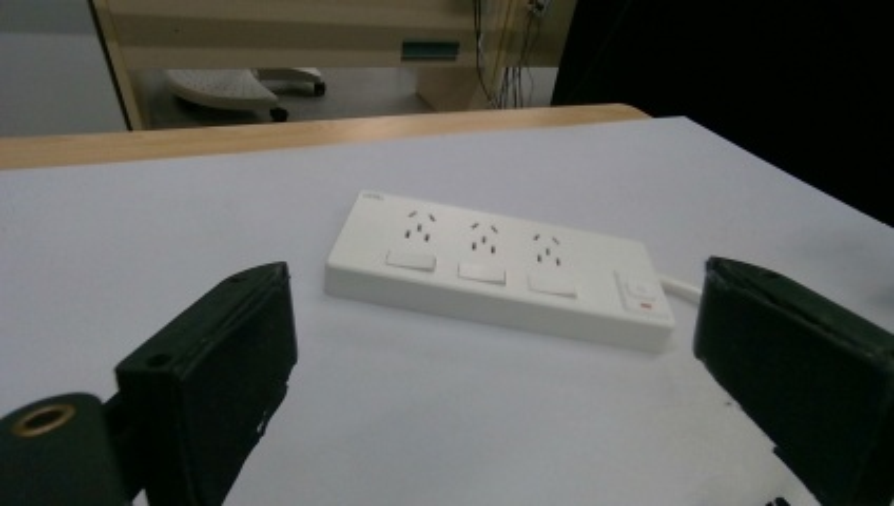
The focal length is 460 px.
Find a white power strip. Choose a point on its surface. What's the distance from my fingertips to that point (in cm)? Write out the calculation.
Where the fingertips would meet: at (486, 283), depth ≈ 11.4 cm
White power strip: at (426, 258), depth ≈ 28.3 cm
Forward = object depth - fingertip depth = 28.3 - 11.4 = 16.9 cm
Right of the fingertips ≈ -2.2 cm
Down from the fingertips ≈ -0.4 cm
Distance = sqrt(forward^2 + right^2 + down^2) = sqrt(16.9^2 + (-2.2)^2 + (-0.4)^2) = 17.0 cm
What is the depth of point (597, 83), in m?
1.492
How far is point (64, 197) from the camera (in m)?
0.315
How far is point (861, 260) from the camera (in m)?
0.419
